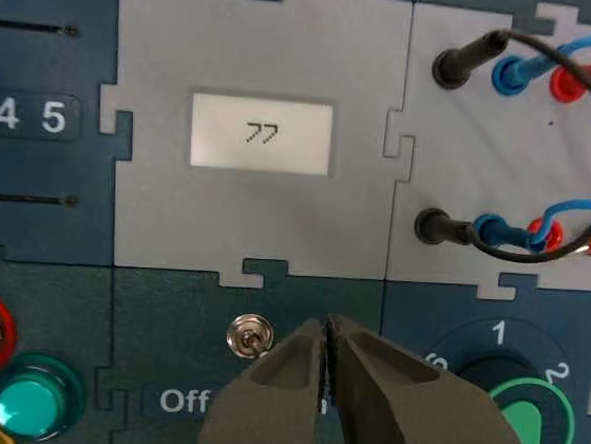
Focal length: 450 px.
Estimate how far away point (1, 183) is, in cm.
15.1
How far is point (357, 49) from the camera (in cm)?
15.7
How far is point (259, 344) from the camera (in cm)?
16.7
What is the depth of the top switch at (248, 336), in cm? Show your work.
Real span ≈ 1.8 cm
Endpoints: (226, 336), (274, 336)
Span in the image = 274 − 226 = 48 px
Depth = focal length × real span ÷ span in the image = 450 × 1.8 ÷ 48 = 16.9 cm
